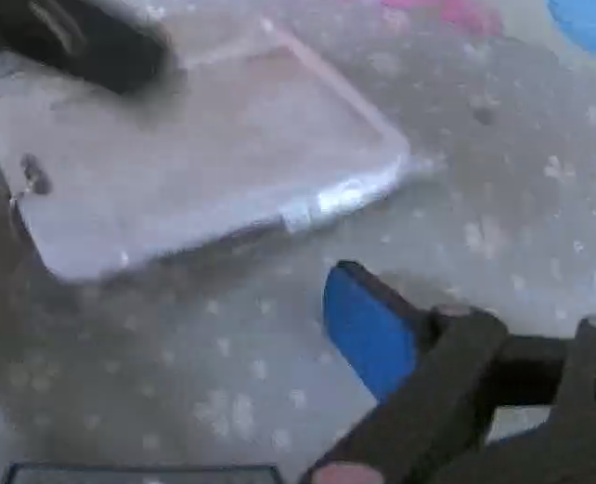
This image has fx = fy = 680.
Prompt: Let me know the depth of the spot at pixel (498, 96).
a. 13.3 inches b. 6.1 inches c. 9.0 inches d. 19.5 inches
Response: c. 9.0 inches

Prompt: What's the camera's distance to the spot at pixel (540, 259)?
a. 4.2 inches b. 20.3 inches c. 12.0 inches d. 7.1 inches
Response: d. 7.1 inches

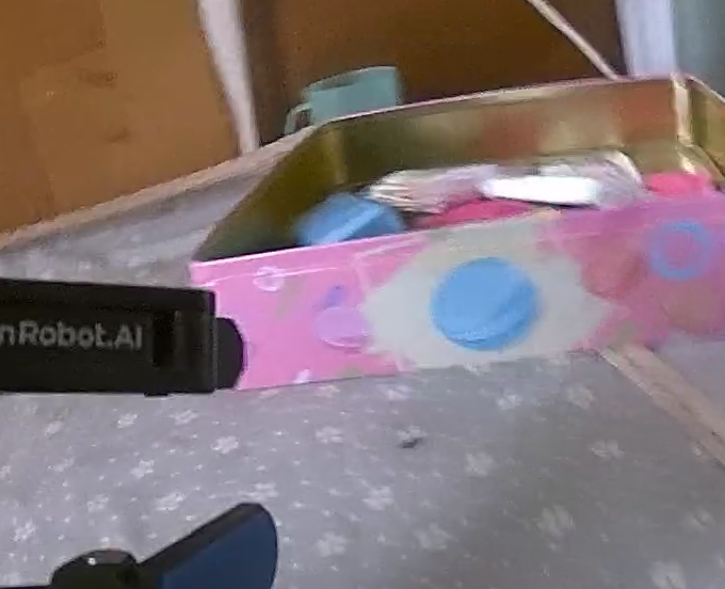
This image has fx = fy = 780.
Prompt: Let me know the depth of the spot at pixel (128, 375).
a. 8.3 inches b. 5.1 inches c. 13.5 inches
Response: b. 5.1 inches

Prompt: What's the camera's distance to the spot at pixel (387, 252)?
a. 13.9 inches b. 22.7 inches
Response: a. 13.9 inches

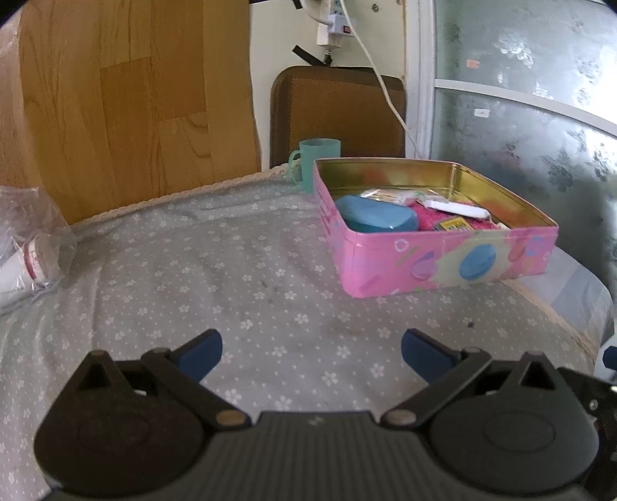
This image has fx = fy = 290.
Prompt: Let me know the depth of the spot at pixel (456, 61).
a. 18.8 inches b. 10.0 inches c. 5.4 inches
Response: a. 18.8 inches

Prompt: What's the camera's distance to the spot at pixel (122, 319)?
a. 19.7 inches b. 5.0 inches c. 9.9 inches
Response: c. 9.9 inches

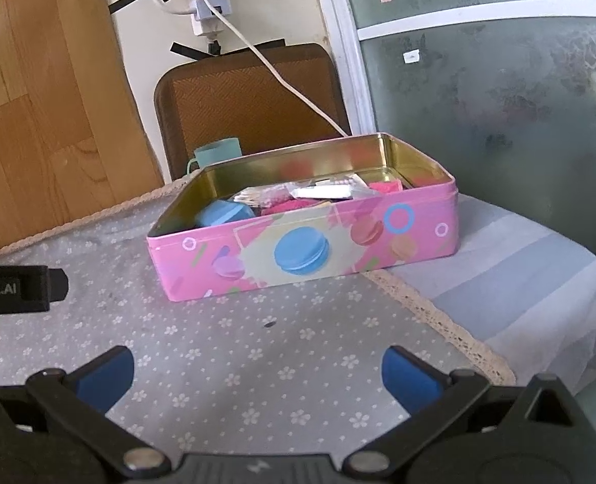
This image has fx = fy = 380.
Prompt: Let me know the depth of the spot at pixel (445, 263).
a. 29.9 inches b. 13.1 inches c. 8.6 inches d. 19.8 inches
Response: b. 13.1 inches

Prompt: What's the camera's distance to the spot at pixel (375, 10)?
a. 42.7 inches b. 22.8 inches
Response: b. 22.8 inches

